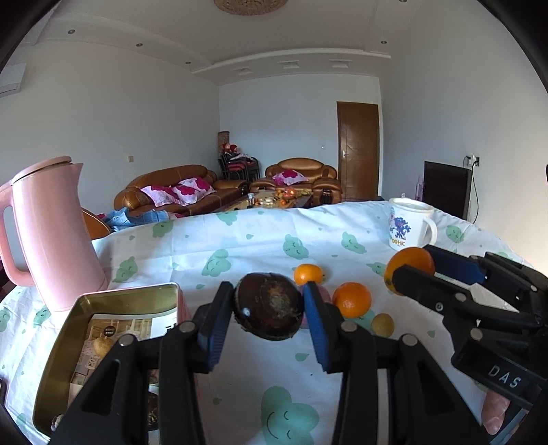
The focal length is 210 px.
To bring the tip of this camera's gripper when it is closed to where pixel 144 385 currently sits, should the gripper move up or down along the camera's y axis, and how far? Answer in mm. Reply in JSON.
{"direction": "down", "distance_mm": 21}

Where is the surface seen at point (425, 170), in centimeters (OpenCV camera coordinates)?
(151.4, -61.7, 153.0)

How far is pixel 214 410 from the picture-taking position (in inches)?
4.77

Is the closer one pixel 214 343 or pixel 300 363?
pixel 214 343

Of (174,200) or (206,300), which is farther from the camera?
(174,200)

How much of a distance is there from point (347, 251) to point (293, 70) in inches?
175.74

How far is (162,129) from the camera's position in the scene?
2.71m

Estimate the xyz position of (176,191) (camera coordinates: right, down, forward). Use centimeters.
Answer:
(-115.9, -53.5, 242.9)

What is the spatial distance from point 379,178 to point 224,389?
4.54 meters

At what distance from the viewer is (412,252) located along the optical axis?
118 millimetres

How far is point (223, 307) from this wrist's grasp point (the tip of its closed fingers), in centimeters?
4.3

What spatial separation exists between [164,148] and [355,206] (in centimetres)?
328.2

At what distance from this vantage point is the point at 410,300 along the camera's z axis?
22.7 cm

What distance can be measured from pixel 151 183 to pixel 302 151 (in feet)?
9.68

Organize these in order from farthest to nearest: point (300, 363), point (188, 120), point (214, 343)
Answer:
point (188, 120), point (300, 363), point (214, 343)

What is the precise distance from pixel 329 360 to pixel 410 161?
3379 mm

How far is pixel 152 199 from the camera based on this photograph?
214.9 centimetres

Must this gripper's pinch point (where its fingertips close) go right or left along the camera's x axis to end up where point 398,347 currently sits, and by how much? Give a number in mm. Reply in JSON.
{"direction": "right", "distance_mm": 51}

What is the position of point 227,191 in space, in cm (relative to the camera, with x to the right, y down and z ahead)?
(-63.7, -67.2, 318.0)

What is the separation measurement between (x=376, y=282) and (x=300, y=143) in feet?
13.78

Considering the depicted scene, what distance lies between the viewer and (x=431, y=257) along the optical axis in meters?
0.12

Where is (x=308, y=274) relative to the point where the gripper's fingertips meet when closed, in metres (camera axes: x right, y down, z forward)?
(0.054, 0.019, 0.143)

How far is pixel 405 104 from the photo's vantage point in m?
2.23

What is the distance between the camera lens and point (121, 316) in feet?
0.68

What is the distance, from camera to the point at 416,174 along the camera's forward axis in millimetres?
2317

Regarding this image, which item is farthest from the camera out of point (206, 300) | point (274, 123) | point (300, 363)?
point (274, 123)

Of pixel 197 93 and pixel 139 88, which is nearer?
pixel 139 88
